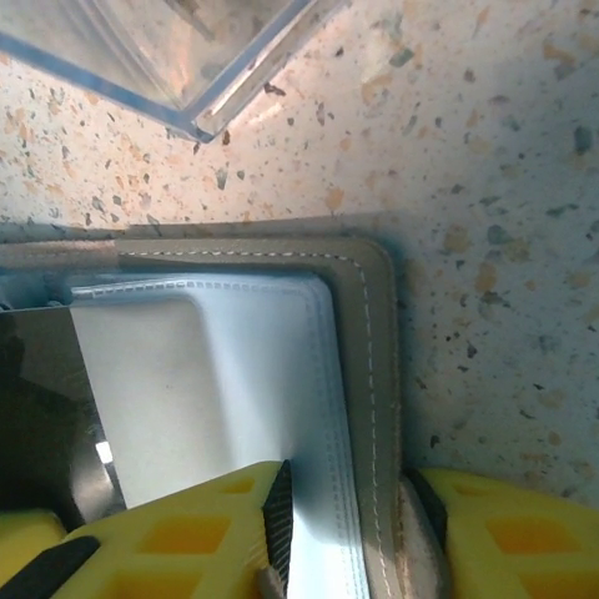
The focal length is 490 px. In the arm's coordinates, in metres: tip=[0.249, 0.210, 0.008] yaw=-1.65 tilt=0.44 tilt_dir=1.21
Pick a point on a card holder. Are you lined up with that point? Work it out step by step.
Card holder: at (376, 374)
Spot straight below the gripper: (353, 486)
Gap right in the image: about 0.005 m
Gap up in the image: about 0.024 m
Image right, in the arm's axes = (cos(yaw), sin(yaw)) = (cos(-1.65), sin(-1.65)) = (-0.079, -0.997)
Image up, in the arm's axes = (-sin(yaw), cos(yaw)) = (0.997, -0.079)
Move = gap right * image right + gap up * image up = 0.005 * (-0.079, -0.997) + 0.024 * (0.997, -0.079) = (0.024, -0.007) m
Target = tip + move = (0.249, 0.210) + (0.024, -0.007) = (0.273, 0.203) m
Length of the move = sqrt(0.024^2 + (-0.007)^2) = 0.025 m
Lined up (within 0.02 m)? 0.025 >= 0.02, so no
